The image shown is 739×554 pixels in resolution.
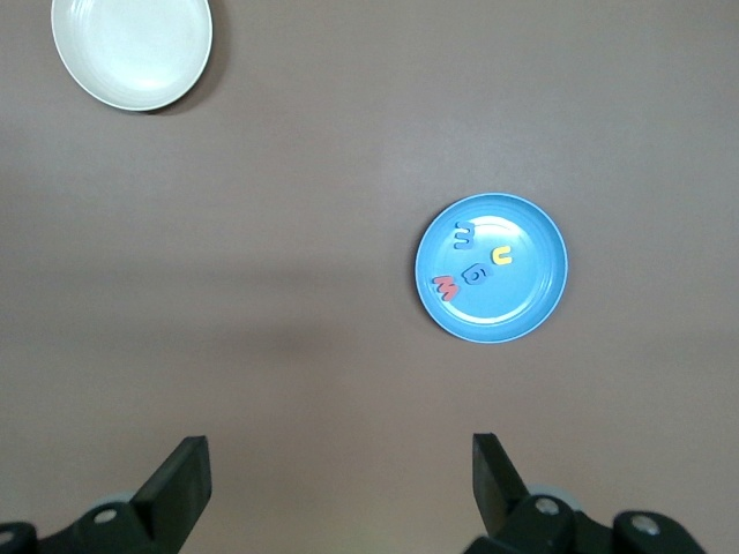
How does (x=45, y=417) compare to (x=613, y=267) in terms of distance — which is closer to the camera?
(x=613, y=267)

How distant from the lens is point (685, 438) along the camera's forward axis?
0.634 meters

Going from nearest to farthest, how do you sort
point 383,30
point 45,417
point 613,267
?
point 383,30
point 613,267
point 45,417

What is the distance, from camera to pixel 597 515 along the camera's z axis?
2.149ft

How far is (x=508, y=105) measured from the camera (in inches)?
22.57

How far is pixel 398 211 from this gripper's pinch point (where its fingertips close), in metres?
0.460

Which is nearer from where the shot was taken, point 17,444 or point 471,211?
point 471,211

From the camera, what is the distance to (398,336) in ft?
2.038

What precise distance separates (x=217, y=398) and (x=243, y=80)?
1.440ft

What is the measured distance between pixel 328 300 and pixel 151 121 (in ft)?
1.092

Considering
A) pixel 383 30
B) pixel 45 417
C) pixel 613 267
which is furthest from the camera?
pixel 45 417

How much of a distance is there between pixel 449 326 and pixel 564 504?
499mm

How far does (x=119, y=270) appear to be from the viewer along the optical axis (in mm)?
616

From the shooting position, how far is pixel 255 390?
63.8 cm

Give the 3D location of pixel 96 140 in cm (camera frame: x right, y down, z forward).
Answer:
(-36.8, -18.5, 59.1)

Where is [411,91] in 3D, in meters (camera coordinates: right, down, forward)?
(0.051, -0.241, 0.573)

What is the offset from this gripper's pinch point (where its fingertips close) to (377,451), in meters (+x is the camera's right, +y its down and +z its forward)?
(0.018, 0.192, 0.484)

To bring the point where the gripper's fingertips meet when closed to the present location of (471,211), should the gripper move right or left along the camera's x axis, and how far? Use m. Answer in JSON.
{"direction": "right", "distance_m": 0.142}

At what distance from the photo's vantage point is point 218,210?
60.1 centimetres

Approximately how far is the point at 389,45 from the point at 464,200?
8.62 inches

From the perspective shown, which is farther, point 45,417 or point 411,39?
point 45,417

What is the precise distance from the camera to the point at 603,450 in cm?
64.0

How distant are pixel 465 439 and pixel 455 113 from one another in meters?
0.450

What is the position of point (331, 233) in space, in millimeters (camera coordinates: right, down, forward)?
(-54, -61, 602)

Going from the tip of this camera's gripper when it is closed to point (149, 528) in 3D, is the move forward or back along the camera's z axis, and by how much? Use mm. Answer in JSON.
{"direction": "back", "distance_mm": 54}

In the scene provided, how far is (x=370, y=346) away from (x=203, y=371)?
0.240 meters

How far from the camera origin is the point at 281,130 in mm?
584
